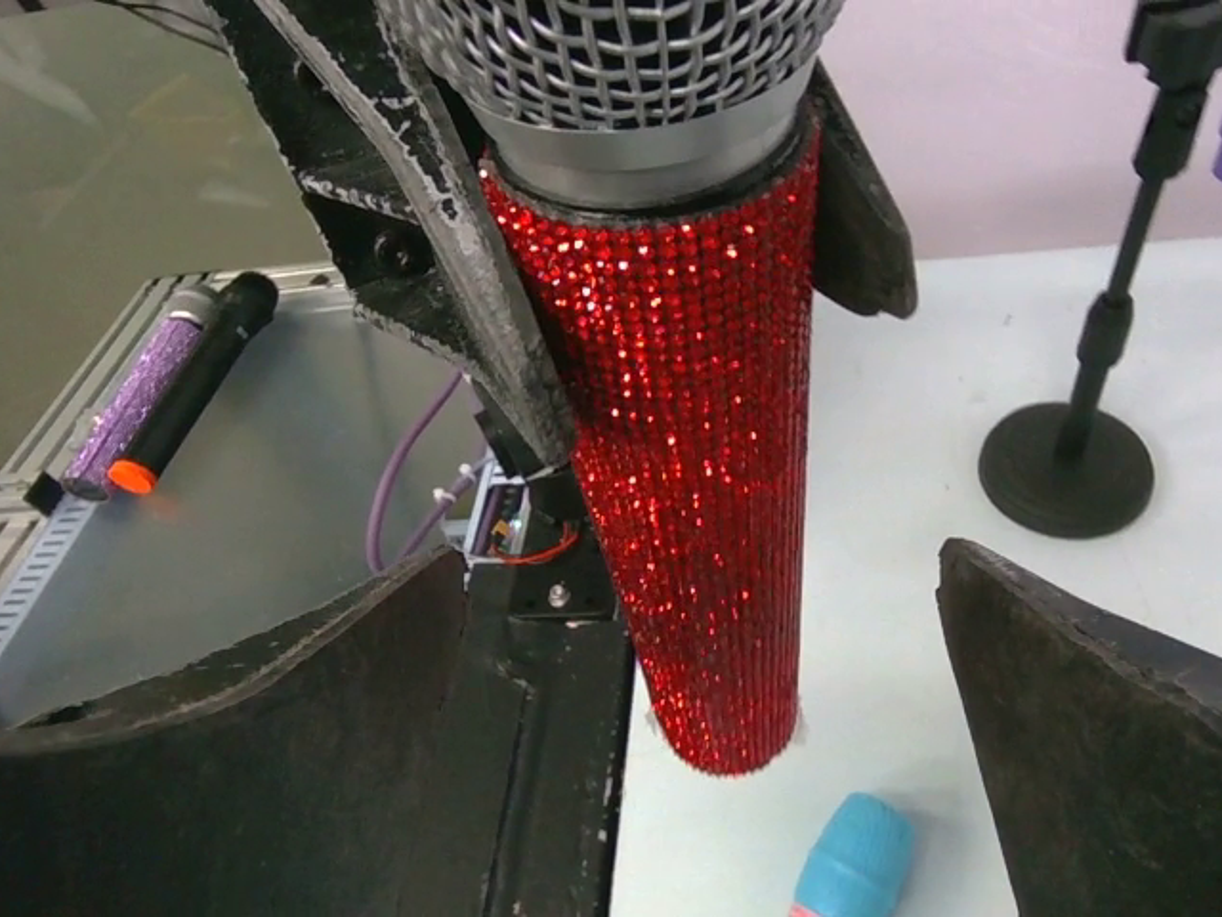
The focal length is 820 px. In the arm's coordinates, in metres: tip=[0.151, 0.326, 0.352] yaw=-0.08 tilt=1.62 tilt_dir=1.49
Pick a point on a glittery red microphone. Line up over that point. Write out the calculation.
Glittery red microphone: pixel (632, 94)
Going straight down, the gripper lands at: (740, 733)
Gap right in the picture: about 0.006 m, ignoring height (the point only appears left of the landing spot because of the viewpoint)
Gap up in the picture: about -0.017 m, ignoring height (the point only appears above the landing spot because of the viewpoint)
Picture right, in the arm's axes = (cos(yaw), sin(yaw)) = (cos(-0.08), sin(-0.08)) = (0.997, -0.080)
Picture up, in the arm's axes = (-sin(yaw), cos(yaw)) = (0.080, 0.997)
Move = gap right * picture right + gap up * picture up = 0.006 * (0.997, -0.080) + (-0.017) * (0.080, 0.997) = (0.005, -0.017) m
New position = tip + move = (0.151, 0.326) + (0.005, -0.017) = (0.156, 0.309) m
Distance to move = sqrt(0.005^2 + (-0.017)^2) = 0.018 m
Lined up before moving (within 0.02 m)? 0.018 < 0.02, so yes
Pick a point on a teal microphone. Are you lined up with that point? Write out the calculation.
Teal microphone: pixel (850, 879)
Going straight down, the gripper lands at: (740, 733)
Gap right in the picture: about 0.032 m
Gap up in the picture: about 0.025 m, ignoring height (the point only appears below the landing spot because of the viewpoint)
Picture right, in the arm's axes = (cos(yaw), sin(yaw)) = (cos(-0.08), sin(-0.08)) = (0.997, -0.080)
Picture up, in the arm's axes = (-sin(yaw), cos(yaw)) = (0.080, 0.997)
Move = gap right * picture right + gap up * picture up = 0.032 * (0.997, -0.080) + 0.025 * (0.080, 0.997) = (0.034, 0.022) m
New position = tip + move = (0.151, 0.326) + (0.034, 0.022) = (0.185, 0.348) m
Distance to move = sqrt(0.034^2 + 0.022^2) = 0.040 m
Lined up (within 0.02 m)? 0.040 >= 0.02, so no
